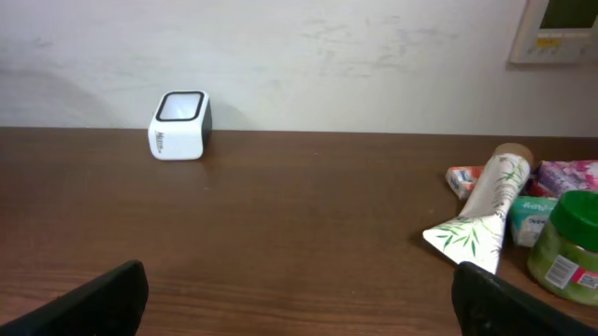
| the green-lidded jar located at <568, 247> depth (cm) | 26.0 |
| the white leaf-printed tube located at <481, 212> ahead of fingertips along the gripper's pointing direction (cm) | 22.4 |
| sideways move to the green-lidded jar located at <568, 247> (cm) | 23.5 to the right |
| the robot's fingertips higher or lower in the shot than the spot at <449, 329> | higher |
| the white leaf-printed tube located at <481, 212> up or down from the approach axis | down |
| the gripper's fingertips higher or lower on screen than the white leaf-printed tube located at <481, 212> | lower |
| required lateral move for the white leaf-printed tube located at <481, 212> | right |
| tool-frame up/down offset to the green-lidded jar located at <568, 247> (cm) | 10.0 down |
